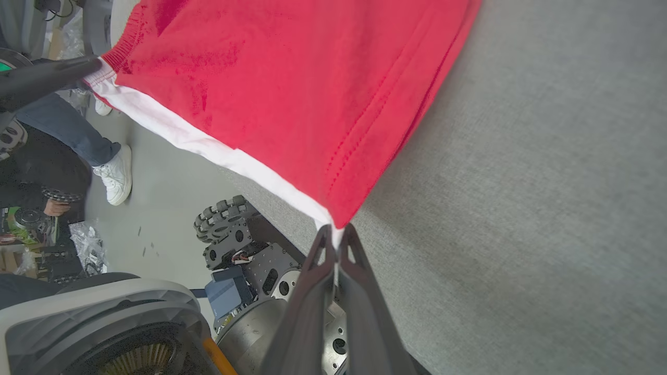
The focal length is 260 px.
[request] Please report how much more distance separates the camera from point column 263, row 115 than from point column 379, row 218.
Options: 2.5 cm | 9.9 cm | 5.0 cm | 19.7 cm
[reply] 2.5 cm
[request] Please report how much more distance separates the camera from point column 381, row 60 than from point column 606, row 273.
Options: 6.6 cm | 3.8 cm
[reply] 3.8 cm
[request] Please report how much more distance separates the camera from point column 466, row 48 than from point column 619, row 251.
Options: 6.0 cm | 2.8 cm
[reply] 2.8 cm
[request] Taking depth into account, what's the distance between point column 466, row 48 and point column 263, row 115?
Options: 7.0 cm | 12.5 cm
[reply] 12.5 cm
